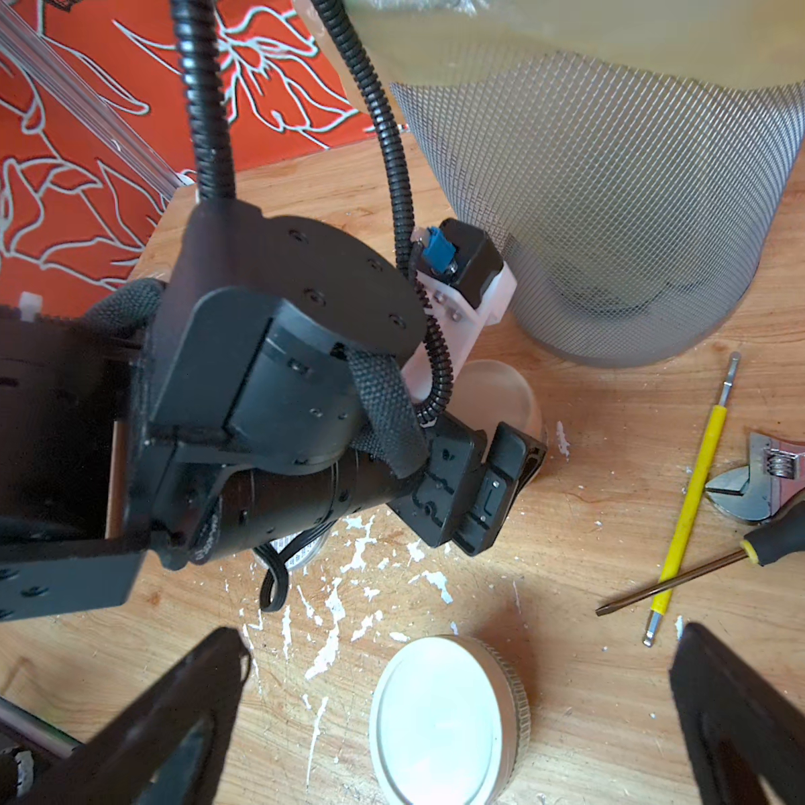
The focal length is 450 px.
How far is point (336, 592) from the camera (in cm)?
37.8
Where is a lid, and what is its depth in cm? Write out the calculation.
Location: (448, 714)
Endpoints: (370, 720), (520, 720)
Size in pixels = 520 − 370 = 150 px
Actual size ≈ 8.4 cm
Depth = focal length × actual size / size in pixels = 450 × 8.4 / 150 = 25.2 cm
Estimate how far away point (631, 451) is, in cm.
34.0
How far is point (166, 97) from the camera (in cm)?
70.2
